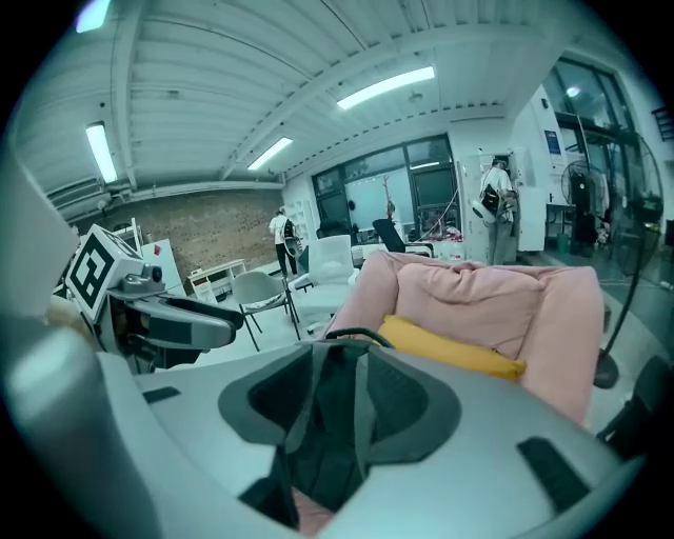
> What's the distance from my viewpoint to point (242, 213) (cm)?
367.5cm
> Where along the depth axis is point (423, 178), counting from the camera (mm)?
2953mm
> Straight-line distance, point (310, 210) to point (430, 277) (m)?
4.330m
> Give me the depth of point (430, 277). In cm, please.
39.9cm
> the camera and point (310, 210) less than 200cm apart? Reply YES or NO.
NO
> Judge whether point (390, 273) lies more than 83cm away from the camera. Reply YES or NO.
NO
